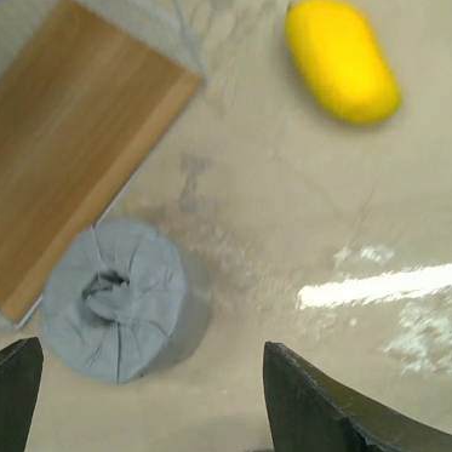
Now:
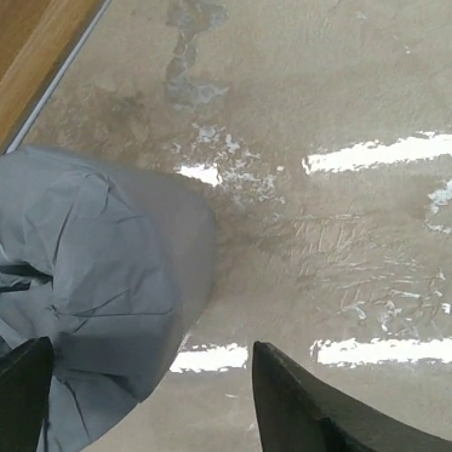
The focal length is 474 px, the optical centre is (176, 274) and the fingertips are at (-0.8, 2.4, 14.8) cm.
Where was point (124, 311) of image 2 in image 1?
[163, 290]
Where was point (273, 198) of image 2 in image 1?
[244, 262]
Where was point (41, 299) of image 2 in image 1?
[120, 290]
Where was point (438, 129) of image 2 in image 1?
[333, 220]
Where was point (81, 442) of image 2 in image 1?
[137, 366]
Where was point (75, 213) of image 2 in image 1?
[141, 244]
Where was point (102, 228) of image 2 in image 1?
[153, 251]
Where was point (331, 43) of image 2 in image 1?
[271, 178]
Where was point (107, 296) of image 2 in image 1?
[155, 282]
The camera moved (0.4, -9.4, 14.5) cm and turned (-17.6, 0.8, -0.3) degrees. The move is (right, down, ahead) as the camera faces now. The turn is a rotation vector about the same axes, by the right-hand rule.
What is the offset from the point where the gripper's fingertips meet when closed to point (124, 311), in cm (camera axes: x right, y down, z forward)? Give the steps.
Same point in image 1: (163, 290)
Lens distortion: small
With the camera's turn undone = (163, 290) rotated by (17.6, -0.8, 0.3) degrees = (156, 141)
Parallax in y = 141 − 311 = -170 px
Pixels from centre = 141 − 274 = -133 px
Depth = (focal length × move down − pixels from centre × move ahead) ÷ parallax = (474 × (-9.4) − (-133) × 14.5) ÷ (-170) = (-4455.6 − (-1928.5)) ÷ (-170) = -2527.1 ÷ (-170) = 14.9 cm
Right of the camera = (x − centre x) × depth ÷ focal length = (124 − 176) × 14.9 ÷ 474 = -1.6 cm
Down from the camera = (y − centre y) × depth ÷ focal length = (311 − 274) × 14.9 ÷ 474 = 1.2 cm
Offset = (right, down, depth) − fingertips = (-1.6, 1.2, 14.9) − (-0.8, 2.4, 14.8) = (-0.8, -1.2, 0.1) cm
Between the fingers? maybe
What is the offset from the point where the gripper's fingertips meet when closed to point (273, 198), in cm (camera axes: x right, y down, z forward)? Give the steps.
Same point in image 1: (244, 262)
Lens distortion: small
With the camera's turn undone = (244, 262) rotated by (17.6, -0.8, 0.3) degrees = (241, 111)
Parallax in y = 111 − 198 = -87 px
Pixels from centre = 111 − 274 = -163 px
Depth = (focal length × move down − pixels from centre × move ahead) ÷ parallax = (474 × (-9.4) − (-163) × 14.5) ÷ (-87) = (-4455.6 − (-2363.5)) ÷ (-87) = -2092.1 ÷ (-87) = 24.0 cm
Right of the camera = (x − centre x) × depth ÷ focal length = (273 − 176) × 24.0 ÷ 474 = 4.9 cm
Down from the camera = (y − centre y) × depth ÷ focal length = (198 − 274) × 24.0 ÷ 474 = -3.8 cm
Offset = (right, down, depth) − fingertips = (4.9, -3.8, 24.0) − (-0.8, 2.4, 14.8) = (5.7, -6.2, 9.2) cm
Between the fingers? no
